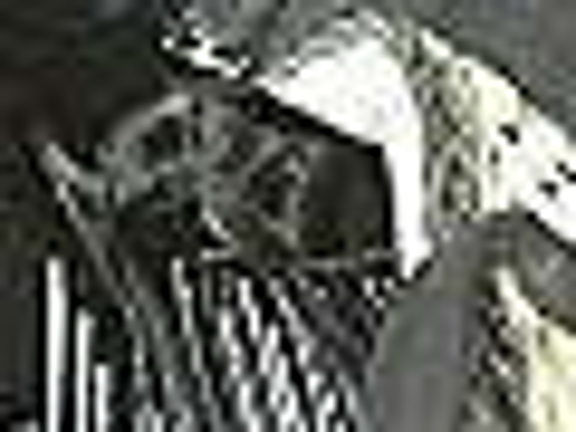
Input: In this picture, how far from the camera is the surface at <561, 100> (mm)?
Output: Approx. 885 millimeters.
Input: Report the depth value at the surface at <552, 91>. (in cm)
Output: Approx. 89.2 centimeters.
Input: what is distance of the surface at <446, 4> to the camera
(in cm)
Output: Approx. 100.4 centimeters.
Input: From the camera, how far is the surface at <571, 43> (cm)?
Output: Approx. 88.4 centimeters.
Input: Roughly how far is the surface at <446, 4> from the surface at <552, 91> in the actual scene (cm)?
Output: Approx. 18.6 centimeters.
